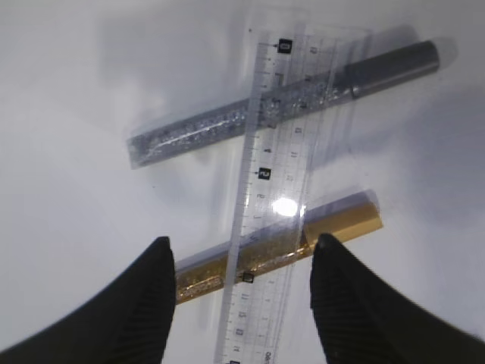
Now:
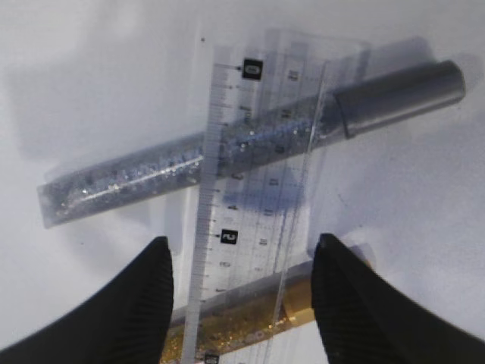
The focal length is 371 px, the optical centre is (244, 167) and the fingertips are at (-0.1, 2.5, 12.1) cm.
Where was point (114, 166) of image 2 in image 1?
[184, 122]
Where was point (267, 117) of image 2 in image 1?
[294, 81]
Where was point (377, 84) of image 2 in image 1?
[376, 58]
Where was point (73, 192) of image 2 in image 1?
[154, 140]
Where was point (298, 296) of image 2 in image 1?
[316, 229]
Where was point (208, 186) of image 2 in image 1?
[251, 134]
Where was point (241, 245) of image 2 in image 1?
[273, 180]
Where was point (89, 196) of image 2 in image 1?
[165, 142]
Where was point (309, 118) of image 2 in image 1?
[324, 82]
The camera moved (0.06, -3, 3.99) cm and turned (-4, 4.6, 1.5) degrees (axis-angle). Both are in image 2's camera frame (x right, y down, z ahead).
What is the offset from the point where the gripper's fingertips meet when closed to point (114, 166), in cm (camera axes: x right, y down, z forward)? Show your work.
Match in image 1: (184, 122)
Lens distortion: small
With the camera's turn undone = (184, 122) rotated by (4, -4.6, -1.5) degrees = (151, 96)
Parallax in y = 96 - 166 = -70 px
Pixels from centre = 96 - 167 = -71 px
Depth = (focal length * move down - pixels from centre * move ahead) / parallax = (371 * (-3) - (-71) * 3.99) / (-70) = (-1113 - (-283.29)) / (-70) = -829.71 / (-70) = 11.9 cm
Right of the camera = (x - centre x) * depth / focal length = (114 - 244) * 11.9 / 371 = -4.2 cm
Down from the camera = (y - centre y) * depth / focal length = (166 - 167) * 11.9 / 371 = 0.0 cm
Offset = (right, down, depth) - fingertips = (-4.2, 0.0, 11.9) - (-0.1, 2.5, 12.1) = (-4.1, -2.5, -0.2) cm
Between the fingers? no
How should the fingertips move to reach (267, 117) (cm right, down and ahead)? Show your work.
Match in image 1: (294, 81)
Lens distortion: small
With the camera's turn undone = (294, 81) rotated by (4, -4.6, -1.5) degrees = (262, 53)
Parallax in y = 53 - 117 = -64 px
Pixels from centre = 53 - 167 = -114 px
Depth = (focal length * move down - pixels from centre * move ahead) / parallax = (371 * (-3) - (-114) * 3.99) / (-64) = (-1113 - (-454.86)) / (-64) = -658.14 / (-64) = 10.3 cm
Right of the camera = (x - centre x) * depth / focal length = (267 - 244) * 10.3 / 371 = 0.6 cm
Down from the camera = (y - centre y) * depth / focal length = (117 - 167) * 10.3 / 371 = -1.4 cm
Offset = (right, down, depth) - fingertips = (0.6, -1.4, 10.3) - (-0.1, 2.5, 12.1) = (0.7, -3.9, -1.8) cm
Between the fingers? no
